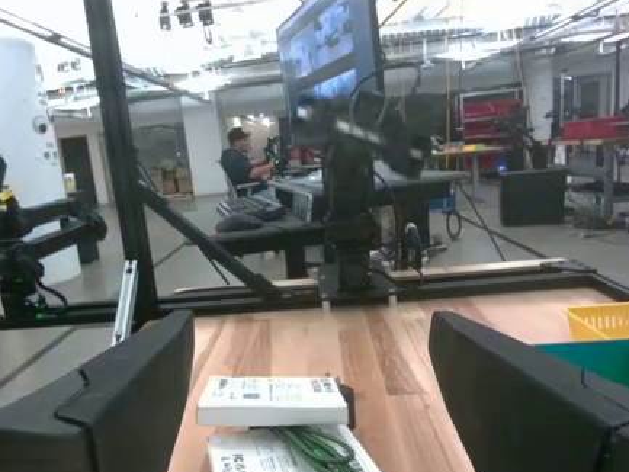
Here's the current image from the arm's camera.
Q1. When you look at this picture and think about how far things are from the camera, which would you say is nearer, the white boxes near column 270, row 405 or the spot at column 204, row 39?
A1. white boxes near column 270, row 405

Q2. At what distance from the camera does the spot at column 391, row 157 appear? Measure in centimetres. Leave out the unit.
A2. 61

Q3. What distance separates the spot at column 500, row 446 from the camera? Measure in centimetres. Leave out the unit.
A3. 8

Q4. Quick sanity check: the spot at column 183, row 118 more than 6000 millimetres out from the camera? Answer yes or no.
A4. no

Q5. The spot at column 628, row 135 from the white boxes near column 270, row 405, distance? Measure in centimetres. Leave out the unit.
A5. 495

